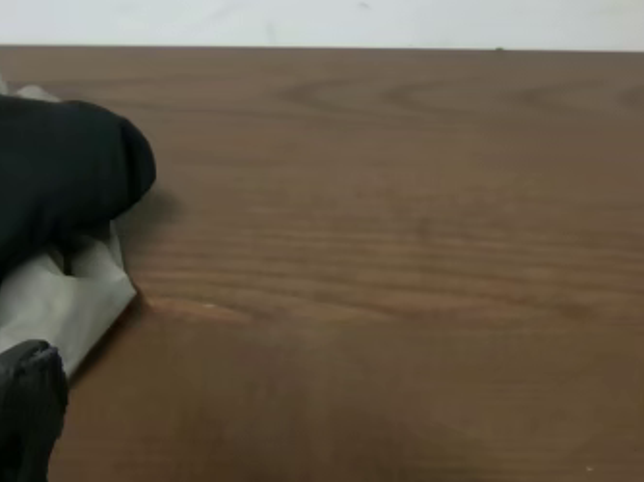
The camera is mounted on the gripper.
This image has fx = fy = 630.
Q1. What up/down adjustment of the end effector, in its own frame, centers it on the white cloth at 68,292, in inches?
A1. Go 3.9 inches down.

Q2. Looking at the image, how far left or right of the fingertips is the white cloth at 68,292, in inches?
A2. For the white cloth at 68,292: 4.9 inches left.

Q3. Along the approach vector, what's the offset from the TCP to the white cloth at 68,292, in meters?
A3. Around 0.141 meters to go.

